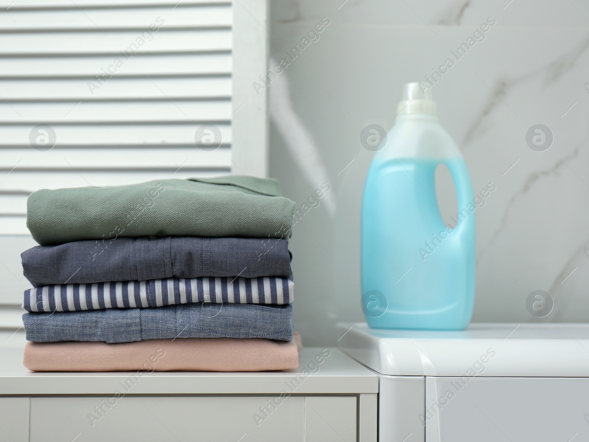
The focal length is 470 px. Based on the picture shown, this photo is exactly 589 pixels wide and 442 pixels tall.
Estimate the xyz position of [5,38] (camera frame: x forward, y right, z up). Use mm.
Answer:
(742, -464, 292)

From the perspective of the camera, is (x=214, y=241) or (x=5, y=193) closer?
(x=214, y=241)

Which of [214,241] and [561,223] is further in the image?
[561,223]

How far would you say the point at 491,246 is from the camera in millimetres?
826

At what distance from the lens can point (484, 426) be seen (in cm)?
46

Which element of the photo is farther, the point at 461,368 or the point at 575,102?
the point at 575,102

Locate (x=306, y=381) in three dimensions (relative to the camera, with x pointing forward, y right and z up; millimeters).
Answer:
(478, 13, -165)

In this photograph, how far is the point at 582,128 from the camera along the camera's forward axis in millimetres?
838

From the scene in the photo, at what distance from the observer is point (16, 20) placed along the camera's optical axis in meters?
0.74

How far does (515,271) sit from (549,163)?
0.20 metres

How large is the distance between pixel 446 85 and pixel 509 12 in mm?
176

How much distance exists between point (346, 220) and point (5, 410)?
1.81 feet

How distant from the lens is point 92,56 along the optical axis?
29.1 inches

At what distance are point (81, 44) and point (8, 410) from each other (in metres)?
0.54

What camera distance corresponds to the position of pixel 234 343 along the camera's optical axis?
1.64 ft

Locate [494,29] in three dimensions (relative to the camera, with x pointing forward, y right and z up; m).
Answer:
(0.84, 0.36, 0.34)

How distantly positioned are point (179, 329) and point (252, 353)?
8 cm

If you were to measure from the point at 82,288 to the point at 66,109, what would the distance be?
0.37 m

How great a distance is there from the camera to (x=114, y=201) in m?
0.49

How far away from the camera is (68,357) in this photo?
491 mm

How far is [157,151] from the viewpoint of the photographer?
73 cm
